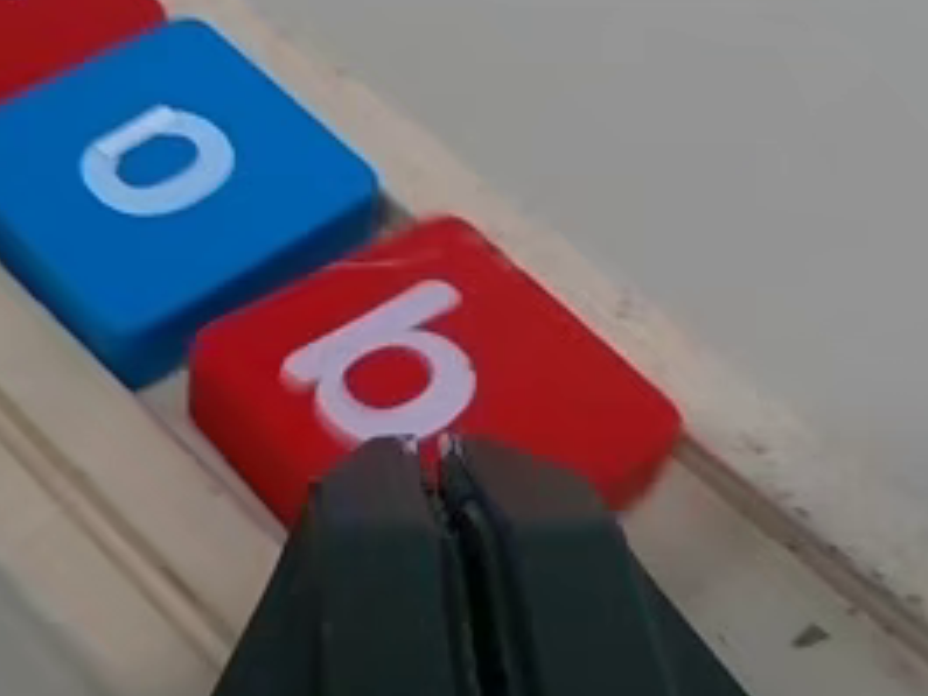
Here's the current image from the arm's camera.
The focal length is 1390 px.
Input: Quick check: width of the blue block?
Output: About 3.0 cm.
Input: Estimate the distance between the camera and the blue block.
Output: About 12.0 cm.
